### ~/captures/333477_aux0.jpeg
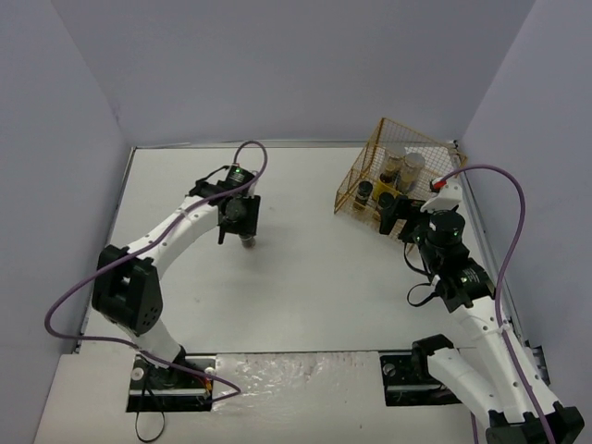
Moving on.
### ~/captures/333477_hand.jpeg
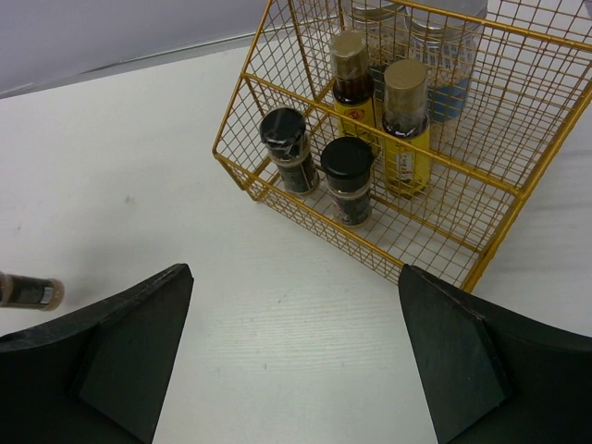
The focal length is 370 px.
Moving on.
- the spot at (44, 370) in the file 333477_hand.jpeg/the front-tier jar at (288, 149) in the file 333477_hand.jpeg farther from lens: the front-tier jar at (288, 149) in the file 333477_hand.jpeg
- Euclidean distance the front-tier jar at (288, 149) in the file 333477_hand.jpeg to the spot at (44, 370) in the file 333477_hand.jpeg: 26.6 centimetres
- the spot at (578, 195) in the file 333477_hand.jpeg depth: 36.3 centimetres
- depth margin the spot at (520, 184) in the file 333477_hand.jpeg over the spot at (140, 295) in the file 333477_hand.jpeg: 27.2 centimetres
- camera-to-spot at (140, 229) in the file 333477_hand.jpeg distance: 48.7 centimetres
